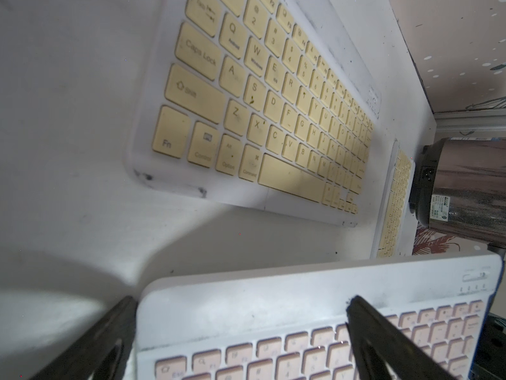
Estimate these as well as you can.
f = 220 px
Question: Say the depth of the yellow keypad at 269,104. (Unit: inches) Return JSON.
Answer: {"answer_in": 5.1}

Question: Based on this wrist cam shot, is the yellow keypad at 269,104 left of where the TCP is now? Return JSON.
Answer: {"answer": false}

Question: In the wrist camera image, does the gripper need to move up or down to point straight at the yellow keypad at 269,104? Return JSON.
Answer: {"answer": "up"}

